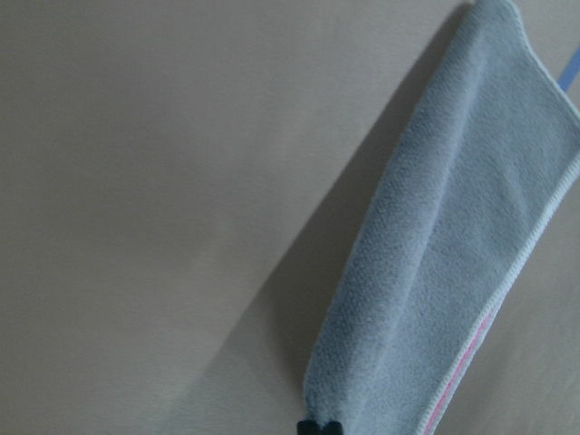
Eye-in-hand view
- camera to the point at (319,206) distance pls
A rough figure will do.
- 21 centimeters.
- How far does the point at (537,124) sit from the point at (96,86)? A rough figure will do.
- 23 centimeters.
- Is the point at (409,286) nearer than 50 centimeters to the camera or not? Return a boolean.
- True
- Say whether the point at (96,86) sits closer to the lens than the point at (398,354) does. Return a boolean.
- True
